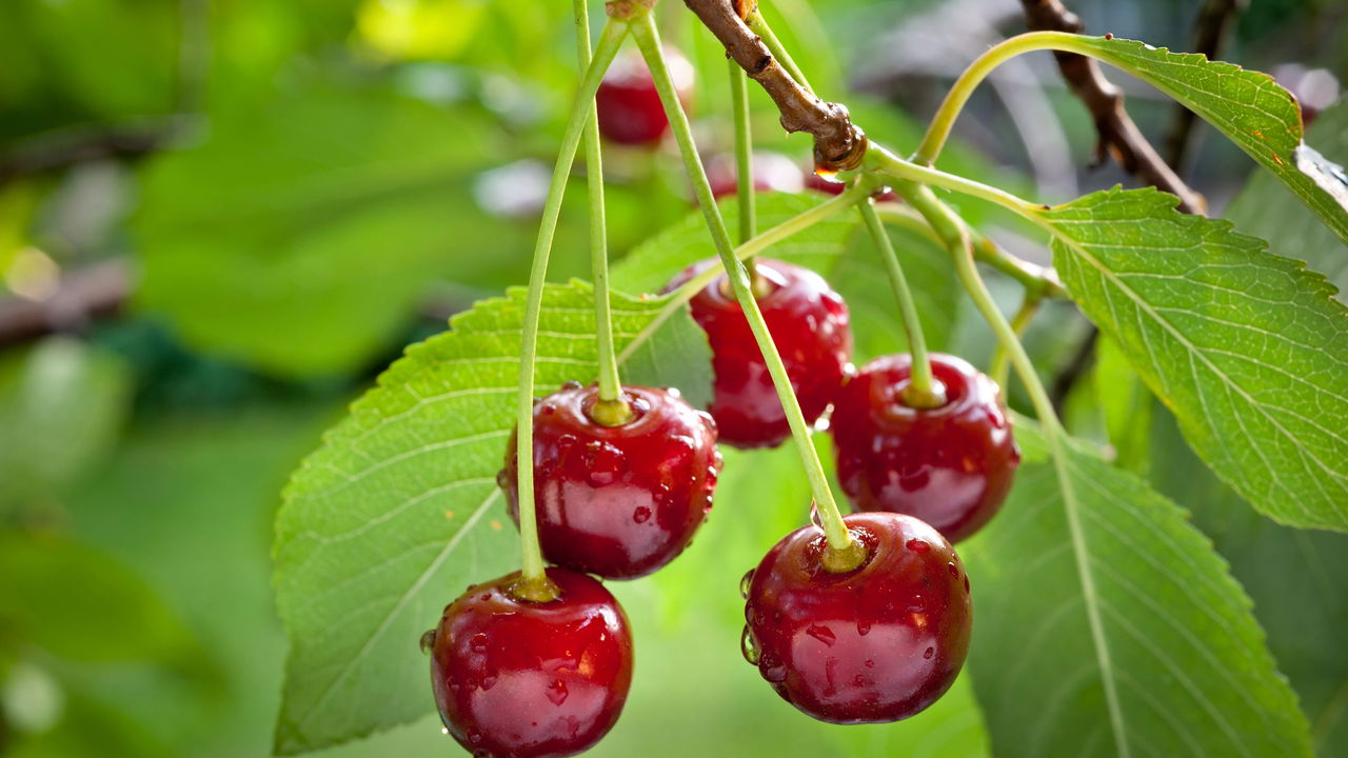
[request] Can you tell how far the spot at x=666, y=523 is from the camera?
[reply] around 18.0 centimetres
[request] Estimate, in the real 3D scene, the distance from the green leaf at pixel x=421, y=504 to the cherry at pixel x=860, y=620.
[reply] around 5.9 centimetres
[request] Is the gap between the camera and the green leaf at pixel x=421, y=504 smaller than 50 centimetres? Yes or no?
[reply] yes
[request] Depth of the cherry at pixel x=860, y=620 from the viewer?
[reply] around 16.9 centimetres
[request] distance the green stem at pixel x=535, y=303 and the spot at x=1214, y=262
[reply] around 7.0 centimetres
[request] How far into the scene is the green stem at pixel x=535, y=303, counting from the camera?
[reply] around 17.8 centimetres
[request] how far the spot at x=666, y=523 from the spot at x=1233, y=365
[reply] around 6.1 centimetres
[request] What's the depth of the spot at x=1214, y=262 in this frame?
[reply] around 18.7 centimetres
